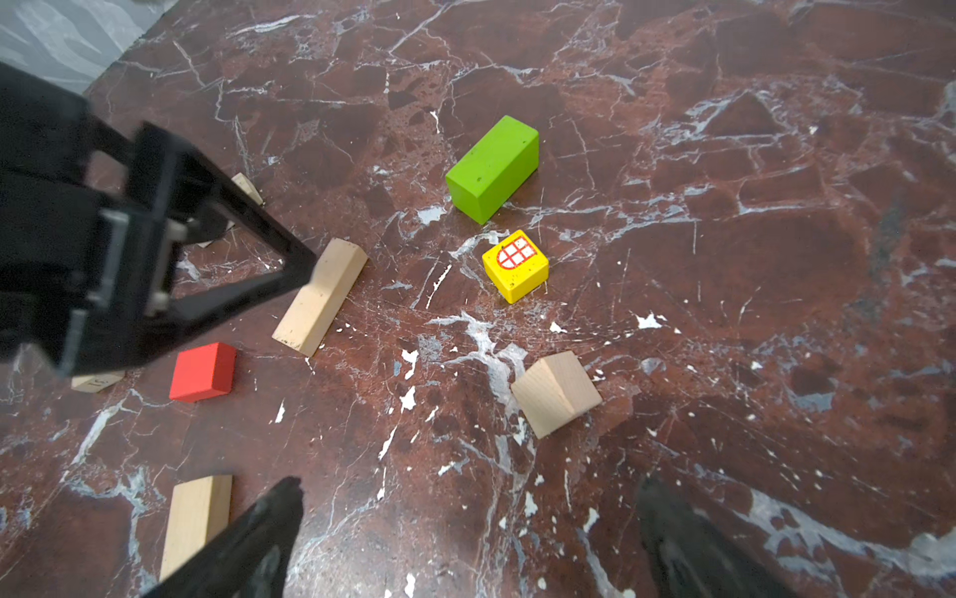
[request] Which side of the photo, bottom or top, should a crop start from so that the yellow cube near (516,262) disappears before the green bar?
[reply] bottom
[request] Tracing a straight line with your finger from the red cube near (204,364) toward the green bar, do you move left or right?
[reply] right
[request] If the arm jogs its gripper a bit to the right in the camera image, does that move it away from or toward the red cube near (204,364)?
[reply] away from
